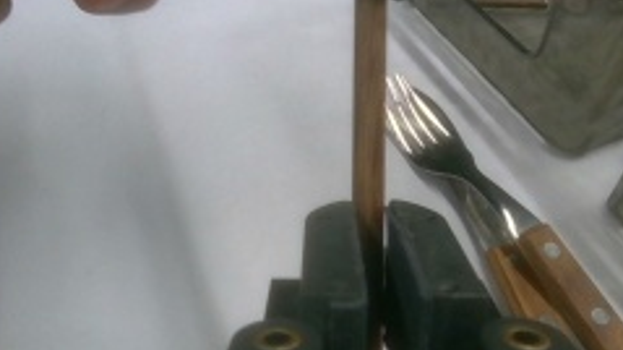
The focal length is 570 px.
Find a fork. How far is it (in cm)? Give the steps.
Pixel: (553, 293)
Opposite edges: (502, 288), (562, 242)
Apparent size = √((562 - 502)² + (288 - 242)²) = 76 px
Physical size ≈ 2.7 cm
Depth = focal length · physical size / apparent size = 570 · 2.7 / 76 = 20.2 cm
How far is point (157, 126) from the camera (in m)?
0.27
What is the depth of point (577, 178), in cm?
24.9
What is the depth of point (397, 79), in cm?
28.9
